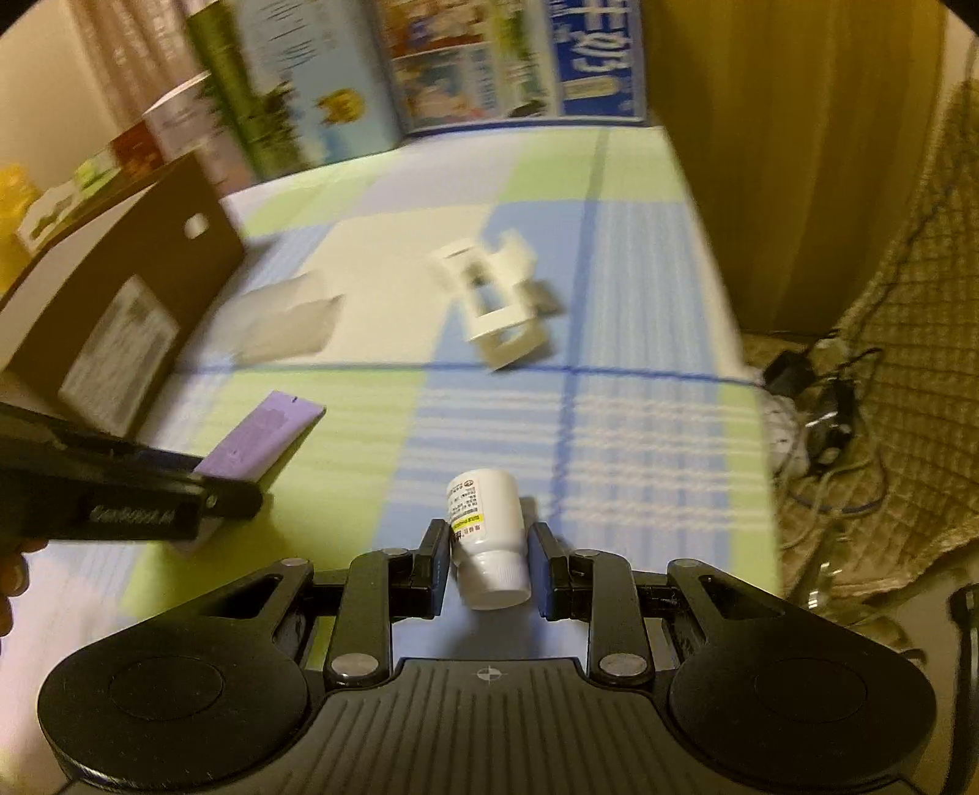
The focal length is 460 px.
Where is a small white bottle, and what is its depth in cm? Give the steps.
Location: (487, 520)
Opposite edges: (478, 469), (499, 609)
Span in the image = √((499 - 478)² + (609 - 469)²) = 142 px
Physical span ≈ 4.5 cm
Depth = focal length × physical span / span in the image = 460 × 4.5 / 142 = 14.6 cm
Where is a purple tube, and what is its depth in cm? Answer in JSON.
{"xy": [264, 435], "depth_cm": 22.3}
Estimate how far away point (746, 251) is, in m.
0.595
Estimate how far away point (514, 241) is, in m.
0.231
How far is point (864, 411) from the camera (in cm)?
50.1
